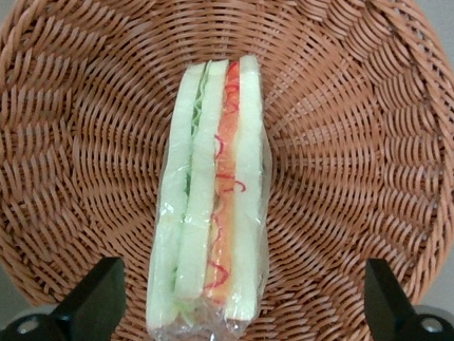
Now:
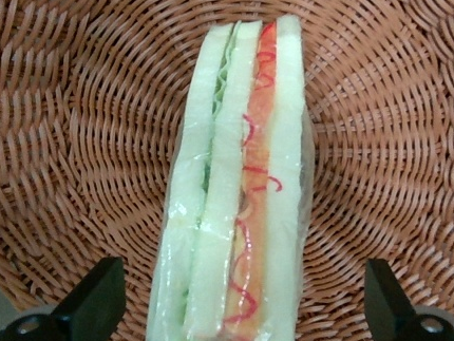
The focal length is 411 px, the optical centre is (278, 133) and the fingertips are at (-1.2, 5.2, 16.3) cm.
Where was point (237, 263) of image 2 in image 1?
[213, 246]
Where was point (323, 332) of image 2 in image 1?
[293, 314]
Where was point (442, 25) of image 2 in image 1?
[371, 58]
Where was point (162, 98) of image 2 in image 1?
[150, 124]
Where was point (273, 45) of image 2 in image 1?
[237, 80]
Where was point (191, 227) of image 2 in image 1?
[177, 221]
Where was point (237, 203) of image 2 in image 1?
[211, 202]
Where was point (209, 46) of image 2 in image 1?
[187, 82]
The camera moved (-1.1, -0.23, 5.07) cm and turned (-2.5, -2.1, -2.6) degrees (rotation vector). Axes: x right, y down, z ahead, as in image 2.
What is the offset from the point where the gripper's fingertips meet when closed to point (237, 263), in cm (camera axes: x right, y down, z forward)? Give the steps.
Same point in image 1: (213, 246)
Lens distortion: small
Corrected for the turn = (213, 246) rotated by (2.5, 2.1, 2.6) degrees = (224, 224)
Parallax in y = 224 − 263 = -39 px
Pixels from centre = 224 − 133 = 91 px
Depth = (focal length × move down − pixels from centre × move ahead) / parallax = (411 × (-0.23) − 91 × 5.07) / (-39) = (-94.53 − 461.37) / (-39) = -555.9 / (-39) = 14.3 cm
Right of the camera = (x − centre x) × depth / focal length = (237 − 278) × 14.3 / 411 = -1.4 cm
Down from the camera = (y − centre y) × depth / focal length = (263 − 133) × 14.3 / 411 = 4.5 cm
From the fingertips = (right, down, depth) − fingertips = (-1.4, 4.5, 14.3) − (-1.2, 5.2, 16.3) = (-0.2, -0.7, -2.0) cm
If I closed now, would that point be between the fingertips? maybe
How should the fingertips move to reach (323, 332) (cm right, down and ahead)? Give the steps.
Same point in image 1: (293, 314)
Lens distortion: small
Corrected for the turn = (293, 314) rotated by (2.5, 2.1, 2.6) degrees = (300, 294)
Parallax in y = 294 − 332 = -38 px
Pixels from centre = 294 − 133 = 161 px
Depth = (focal length × move down − pixels from centre × move ahead) / parallax = (411 × (-0.23) − 161 × 5.07) / (-38) = (-94.53 − 816.27) / (-38) = -910.8 / (-38) = 24.0 cm
Right of the camera = (x − centre x) × depth / focal length = (323 − 278) × 24.0 / 411 = 2.6 cm
Down from the camera = (y − centre y) × depth / focal length = (332 − 133) × 24.0 / 411 = 11.6 cm
From the fingertips = (right, down, depth) − fingertips = (2.6, 11.6, 24.0) − (-1.2, 5.2, 16.3) = (3.8, 6.4, 7.7) cm
If I closed now, would that point be between the fingertips? no
